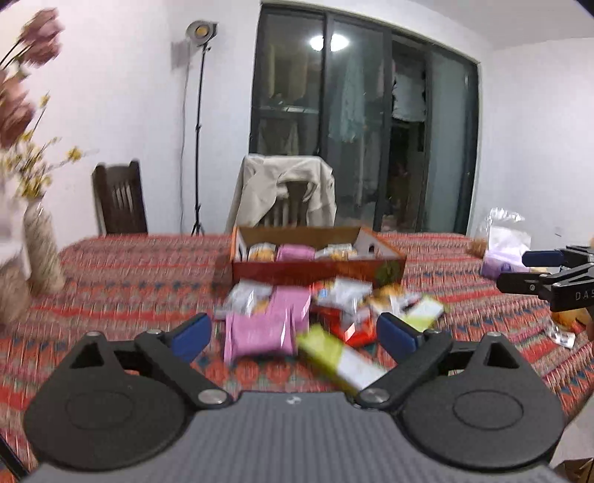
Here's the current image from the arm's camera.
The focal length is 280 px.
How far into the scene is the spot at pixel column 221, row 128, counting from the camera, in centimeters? 181.8 centimeters.
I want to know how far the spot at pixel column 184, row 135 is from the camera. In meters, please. 1.692 meters.
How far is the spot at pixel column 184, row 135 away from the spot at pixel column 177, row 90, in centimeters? 34.2 centimeters.
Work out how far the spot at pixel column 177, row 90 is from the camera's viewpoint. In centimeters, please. 156.4 centimeters.
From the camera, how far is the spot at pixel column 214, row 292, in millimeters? 478 millimeters.
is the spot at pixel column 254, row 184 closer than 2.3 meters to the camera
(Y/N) Y.
